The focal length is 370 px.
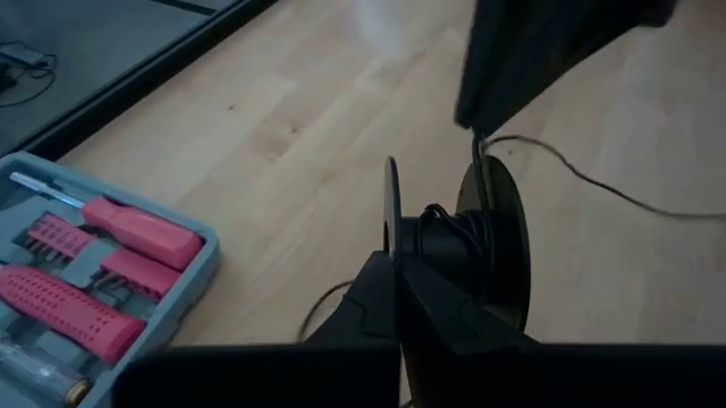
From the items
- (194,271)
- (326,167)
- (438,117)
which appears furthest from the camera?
(438,117)

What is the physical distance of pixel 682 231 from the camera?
0.239 metres

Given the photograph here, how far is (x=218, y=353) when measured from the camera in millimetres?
35

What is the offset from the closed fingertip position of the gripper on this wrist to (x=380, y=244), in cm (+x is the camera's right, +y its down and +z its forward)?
(0.0, 0.6, 13.6)

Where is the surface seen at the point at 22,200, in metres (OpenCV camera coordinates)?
(-0.247, -0.005, 0.261)

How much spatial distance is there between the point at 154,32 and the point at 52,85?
561 millimetres

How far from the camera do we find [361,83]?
1.144 feet

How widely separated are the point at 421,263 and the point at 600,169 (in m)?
0.242

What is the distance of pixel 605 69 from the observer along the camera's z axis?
0.343 m

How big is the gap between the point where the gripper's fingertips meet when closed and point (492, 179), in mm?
50

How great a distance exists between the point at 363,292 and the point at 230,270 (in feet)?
0.606

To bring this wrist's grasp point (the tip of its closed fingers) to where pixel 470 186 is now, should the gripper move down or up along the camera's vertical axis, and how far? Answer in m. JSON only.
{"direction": "up", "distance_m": 0.027}

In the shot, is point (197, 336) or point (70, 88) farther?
point (70, 88)

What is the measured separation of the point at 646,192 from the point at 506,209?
0.207 meters

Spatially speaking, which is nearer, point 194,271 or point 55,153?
point 194,271

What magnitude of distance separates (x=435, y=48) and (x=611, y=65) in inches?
6.62

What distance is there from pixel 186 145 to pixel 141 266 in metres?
0.130

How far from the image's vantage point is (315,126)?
316mm

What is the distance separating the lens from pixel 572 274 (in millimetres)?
226

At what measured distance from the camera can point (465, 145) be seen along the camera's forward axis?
0.965 feet

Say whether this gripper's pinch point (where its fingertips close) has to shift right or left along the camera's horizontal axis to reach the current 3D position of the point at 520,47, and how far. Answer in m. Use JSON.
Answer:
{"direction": "right", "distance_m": 0.044}

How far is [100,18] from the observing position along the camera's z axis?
208.8cm

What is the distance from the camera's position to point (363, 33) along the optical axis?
40.0cm

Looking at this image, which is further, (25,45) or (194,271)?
(25,45)

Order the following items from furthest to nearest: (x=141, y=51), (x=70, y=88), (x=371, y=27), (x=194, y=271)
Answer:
(x=141, y=51) > (x=70, y=88) > (x=371, y=27) > (x=194, y=271)

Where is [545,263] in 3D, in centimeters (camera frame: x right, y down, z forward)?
(11.4, 3.6, 23.1)

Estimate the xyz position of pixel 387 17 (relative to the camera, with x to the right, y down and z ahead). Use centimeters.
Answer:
(2.5, -21.6, 41.7)
